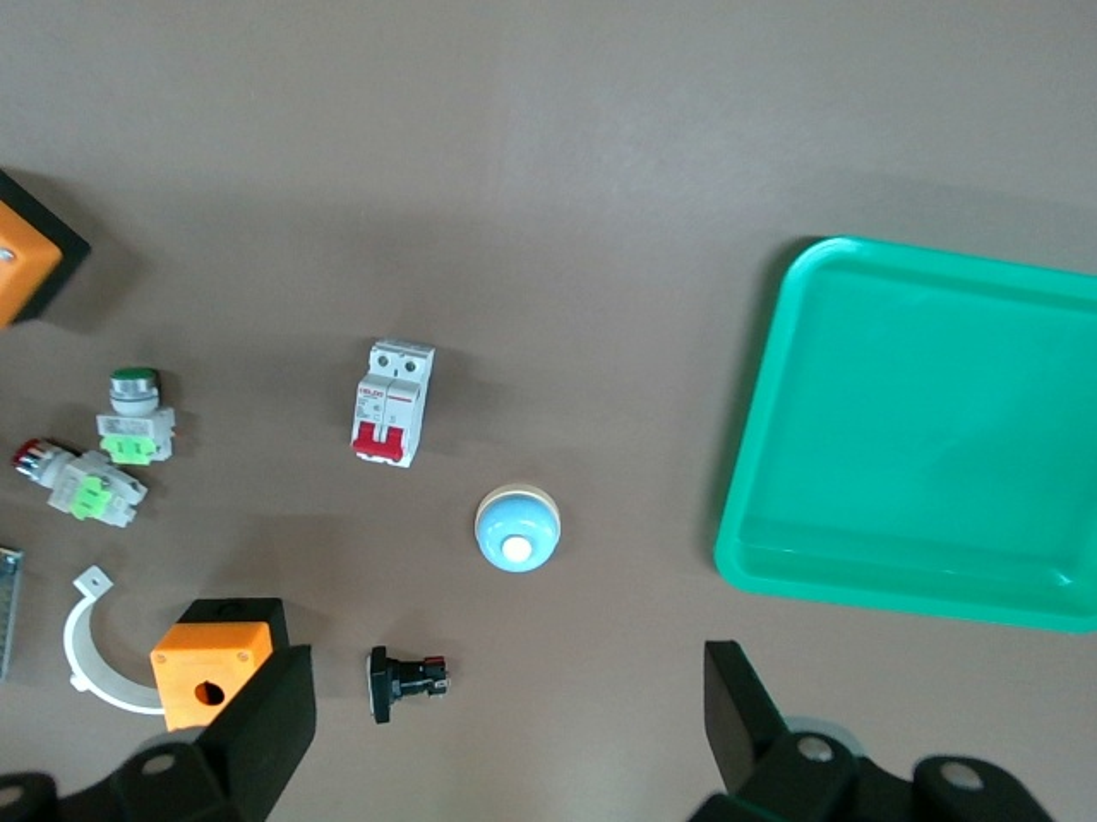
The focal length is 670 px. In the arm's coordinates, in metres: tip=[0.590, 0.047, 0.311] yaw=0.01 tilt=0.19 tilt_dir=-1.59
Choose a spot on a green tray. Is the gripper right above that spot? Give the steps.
Green tray: at (916, 470)
Going straight down, the gripper lands at: (533, 360)
Error right in the image: about 0.289 m
Error up in the image: about -0.090 m
Image right, in the arm's axes = (cos(yaw), sin(yaw)) = (cos(0.01), sin(0.01)) = (1.000, 0.010)
Image up, in the arm's axes = (-sin(yaw), cos(yaw)) = (-0.010, 1.000)
Move = error right * image right + error up * image up = 0.289 * (1.000, 0.010) + (-0.090) * (-0.010, 1.000) = (0.290, -0.087) m
Goal = tip + move = (0.590, 0.047) + (0.290, -0.087) = (0.880, -0.040) m
Distance to move = sqrt(0.290^2 + (-0.087)^2) = 0.303 m
Lined up (within 0.02 m)? 0.303 >= 0.02, so no
